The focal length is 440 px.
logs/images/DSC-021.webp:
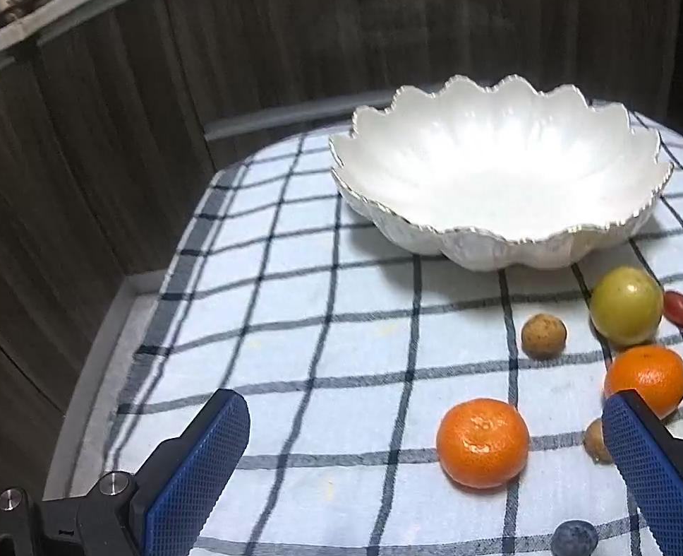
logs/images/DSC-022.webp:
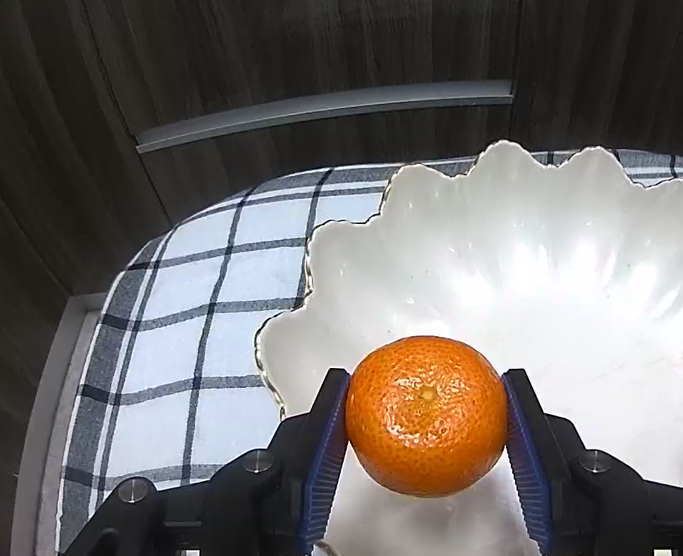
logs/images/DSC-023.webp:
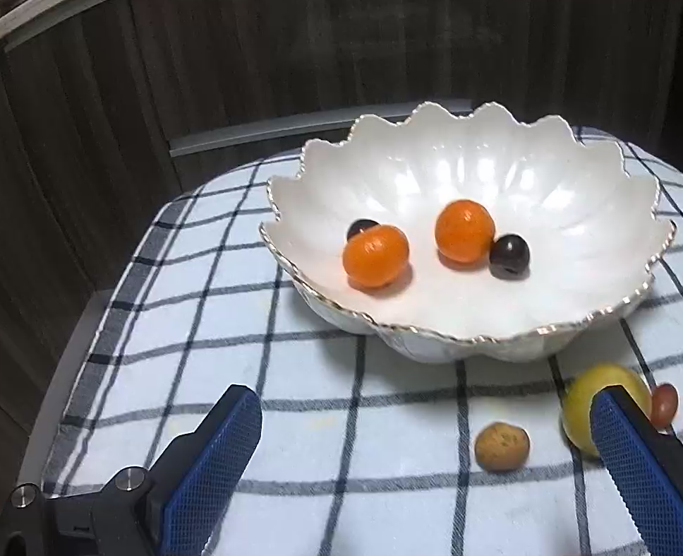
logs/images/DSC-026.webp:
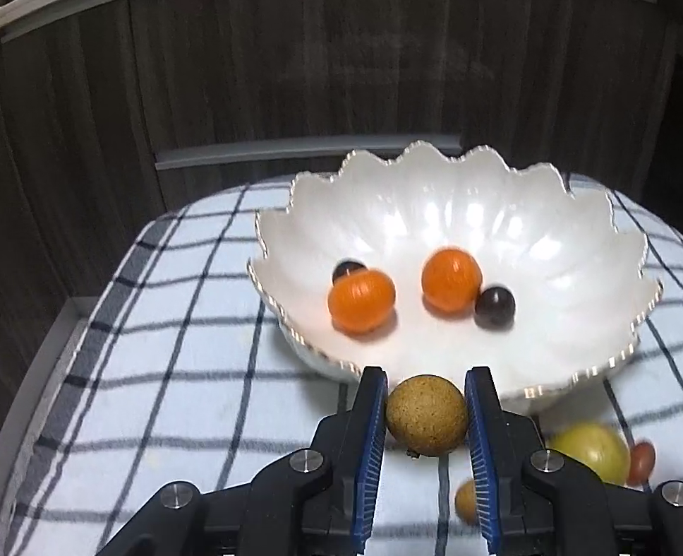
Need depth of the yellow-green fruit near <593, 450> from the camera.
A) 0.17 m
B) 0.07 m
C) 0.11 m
A
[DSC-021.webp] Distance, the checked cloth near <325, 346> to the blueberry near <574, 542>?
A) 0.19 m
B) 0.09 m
A
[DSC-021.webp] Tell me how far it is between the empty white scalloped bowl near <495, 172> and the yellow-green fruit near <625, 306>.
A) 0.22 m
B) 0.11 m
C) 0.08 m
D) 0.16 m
A
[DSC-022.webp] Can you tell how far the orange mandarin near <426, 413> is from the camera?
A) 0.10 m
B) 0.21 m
A
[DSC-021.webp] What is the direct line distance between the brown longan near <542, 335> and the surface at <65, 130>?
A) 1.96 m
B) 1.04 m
B
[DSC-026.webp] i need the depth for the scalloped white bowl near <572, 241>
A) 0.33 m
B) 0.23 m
A
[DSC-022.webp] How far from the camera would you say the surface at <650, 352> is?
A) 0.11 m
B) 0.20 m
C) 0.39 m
B
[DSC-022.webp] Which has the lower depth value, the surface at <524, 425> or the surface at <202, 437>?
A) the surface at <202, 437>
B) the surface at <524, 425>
B
